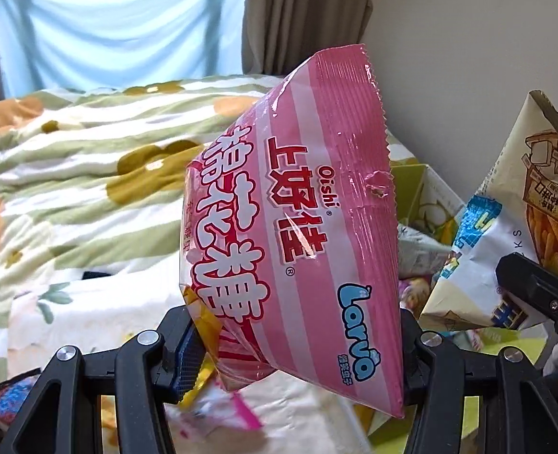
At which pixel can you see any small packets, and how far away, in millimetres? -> [219, 412], 259 millimetres
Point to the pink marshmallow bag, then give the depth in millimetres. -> [306, 240], 79 millimetres
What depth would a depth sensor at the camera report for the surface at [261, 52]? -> 1147 millimetres
